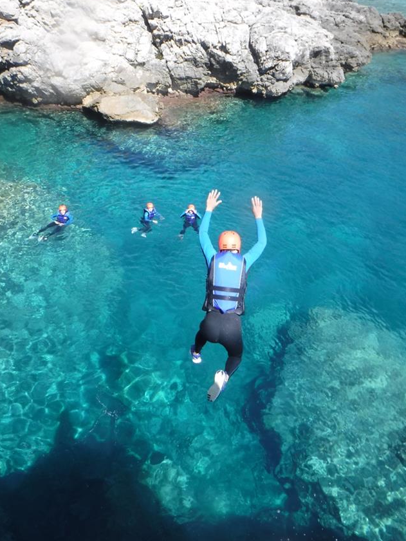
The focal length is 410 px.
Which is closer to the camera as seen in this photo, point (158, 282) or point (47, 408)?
point (47, 408)

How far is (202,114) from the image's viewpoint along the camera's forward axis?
22972 millimetres

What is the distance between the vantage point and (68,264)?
13634 millimetres

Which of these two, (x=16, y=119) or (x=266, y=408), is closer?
(x=266, y=408)

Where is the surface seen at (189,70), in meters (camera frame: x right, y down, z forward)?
(-0.78, -11.47, 23.89)

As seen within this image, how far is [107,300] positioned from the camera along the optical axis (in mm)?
12576

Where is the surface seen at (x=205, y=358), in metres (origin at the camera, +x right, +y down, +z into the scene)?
(0.07, 2.39, 11.12)

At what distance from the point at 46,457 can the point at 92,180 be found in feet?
39.3

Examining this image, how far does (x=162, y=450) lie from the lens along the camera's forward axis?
9.16 m

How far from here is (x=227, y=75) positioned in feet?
80.1

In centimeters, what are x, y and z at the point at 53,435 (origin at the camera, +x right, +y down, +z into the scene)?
(-339, 374, 926)

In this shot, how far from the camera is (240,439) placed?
9.49 m

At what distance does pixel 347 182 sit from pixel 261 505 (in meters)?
14.3

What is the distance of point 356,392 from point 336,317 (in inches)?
105

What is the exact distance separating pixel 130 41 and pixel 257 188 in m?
12.6

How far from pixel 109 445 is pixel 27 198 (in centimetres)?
1105

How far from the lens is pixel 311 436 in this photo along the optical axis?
376 inches

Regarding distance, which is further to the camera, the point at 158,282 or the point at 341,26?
the point at 341,26

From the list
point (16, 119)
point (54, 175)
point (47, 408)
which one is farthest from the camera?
point (16, 119)

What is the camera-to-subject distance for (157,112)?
22347mm

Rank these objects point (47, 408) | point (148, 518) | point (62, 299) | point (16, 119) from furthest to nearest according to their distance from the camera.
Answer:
point (16, 119) > point (62, 299) > point (47, 408) > point (148, 518)

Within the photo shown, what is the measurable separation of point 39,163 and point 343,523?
57.4ft

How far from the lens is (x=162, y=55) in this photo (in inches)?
945
